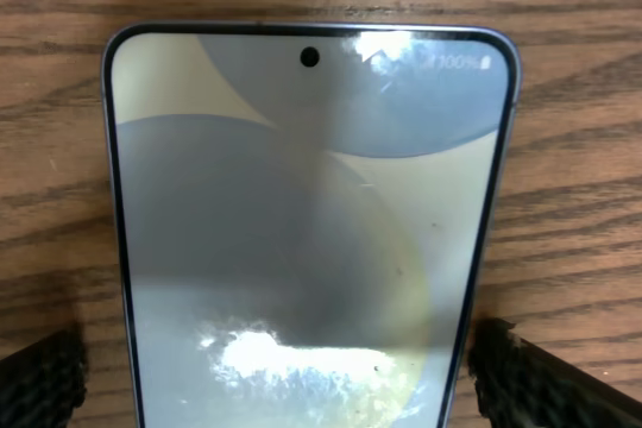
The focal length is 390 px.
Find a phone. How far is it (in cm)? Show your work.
Position in the image: (307, 137)
Endpoints: (117, 225), (488, 225)
Apparent span = 488 - 117 = 371 px
Actual span ~ 7.6 cm
Depth = focal length * actual span / apparent span = 390 * 7.6 / 371 = 8.0 cm
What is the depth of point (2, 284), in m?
0.09
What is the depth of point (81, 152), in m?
0.08
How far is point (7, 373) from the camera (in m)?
0.07
